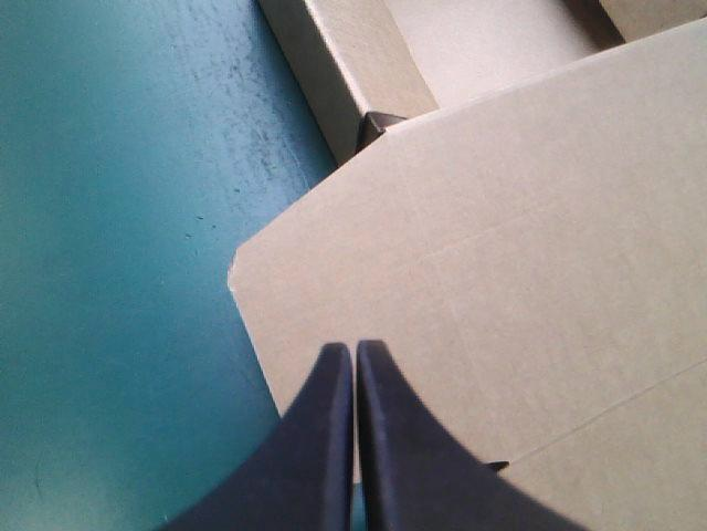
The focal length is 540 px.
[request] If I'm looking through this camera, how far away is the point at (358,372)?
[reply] approx. 103mm
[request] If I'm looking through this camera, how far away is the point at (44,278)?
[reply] approx. 333mm
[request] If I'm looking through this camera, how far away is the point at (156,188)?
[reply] approx. 359mm
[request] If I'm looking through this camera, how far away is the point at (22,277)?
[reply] approx. 332mm
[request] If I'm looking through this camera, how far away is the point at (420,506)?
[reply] approx. 62mm
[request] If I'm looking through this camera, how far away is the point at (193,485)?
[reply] approx. 302mm
